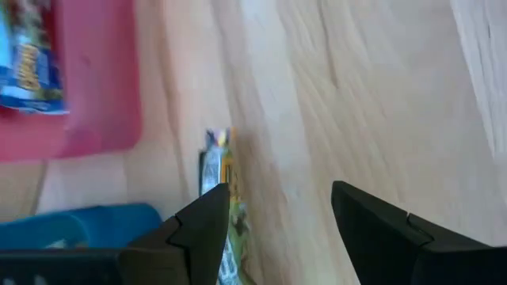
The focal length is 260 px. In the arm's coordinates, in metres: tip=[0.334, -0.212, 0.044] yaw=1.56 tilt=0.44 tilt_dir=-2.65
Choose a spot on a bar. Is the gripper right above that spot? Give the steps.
Bar: pixel (217, 170)
Where the gripper would land: (289, 180)
Gap right in the image ~ -0.039 m
Gap up in the image ~ 0.006 m
Image right, in the arm's axes = (cos(yaw), sin(yaw)) = (cos(1.56), sin(1.56)) = (0.011, 1.000)
Image up, in the arm's axes = (-sin(yaw), cos(yaw)) = (-1.000, 0.011)
Move = gap right * image right + gap up * image up = -0.039 * (0.011, 1.000) + 0.006 * (-1.000, 0.011) = (-0.006, -0.039) m
Target = tip + move = (0.334, -0.212) + (-0.006, -0.039) = (0.328, -0.251) m
Length of the move = sqrt((-0.006)**2 + (-0.039)**2) = 0.039 m
Lined up (within 0.02 m)? 0.039 >= 0.02, so no
